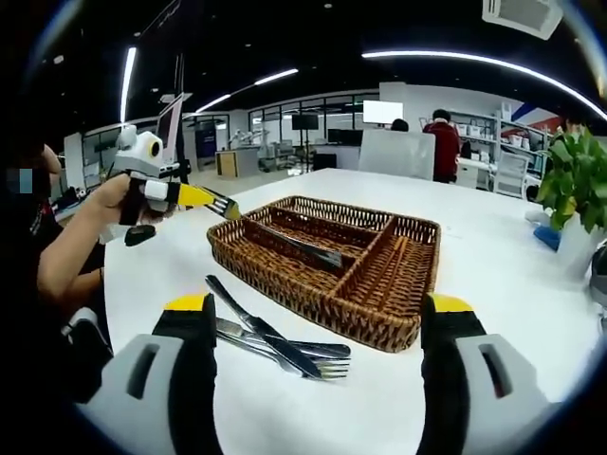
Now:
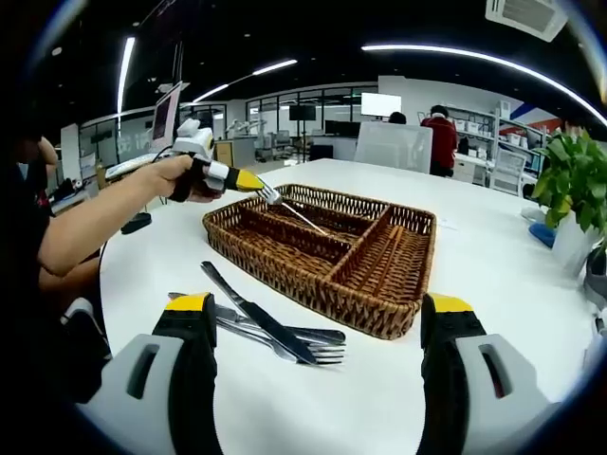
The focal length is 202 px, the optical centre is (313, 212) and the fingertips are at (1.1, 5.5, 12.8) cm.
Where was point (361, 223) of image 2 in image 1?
[366, 235]
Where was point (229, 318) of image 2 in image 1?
[235, 332]
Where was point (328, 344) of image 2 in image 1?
[333, 358]
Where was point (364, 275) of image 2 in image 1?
[369, 288]
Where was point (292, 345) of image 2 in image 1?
[297, 359]
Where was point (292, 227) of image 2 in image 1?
[296, 240]
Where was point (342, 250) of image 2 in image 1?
[347, 264]
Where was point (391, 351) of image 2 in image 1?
[395, 364]
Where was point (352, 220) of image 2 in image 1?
[356, 232]
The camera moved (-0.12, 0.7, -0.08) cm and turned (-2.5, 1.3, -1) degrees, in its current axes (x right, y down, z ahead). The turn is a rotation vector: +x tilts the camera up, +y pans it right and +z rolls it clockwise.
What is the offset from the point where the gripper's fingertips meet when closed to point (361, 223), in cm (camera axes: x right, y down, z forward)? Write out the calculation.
Match in image 1: (366, 235)
Lens distortion: small
Corrected for the turn = (366, 235) rotated by (2.5, -1.3, 1) degrees = (361, 227)
Parallax in y = 227 - 223 = 4 px, too small to triangulate
Estimated depth ~ 32.8 cm
Right of the camera ~ 8.0 cm
Down from the camera ~ 1.8 cm
From the fingertips = (right, down, depth) - fingertips = (8.0, 1.8, 32.8) - (1.1, 5.5, 12.8) = (6.9, -3.7, 20.0) cm
Would the fingertips close on that exact spot? no
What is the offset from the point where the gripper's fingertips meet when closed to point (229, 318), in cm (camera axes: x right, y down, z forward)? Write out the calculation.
Match in image 1: (235, 332)
Lens distortion: too large to triangulate
Estimated depth ~ 18.6 cm
Right of the camera ~ -9.2 cm
Down from the camera ~ 11.7 cm
From the fingertips = (right, down, depth) - fingertips = (-9.2, 11.7, 18.6) - (1.1, 5.5, 12.8) = (-10.3, 6.2, 5.8) cm
Would the fingertips close on that exact spot? no
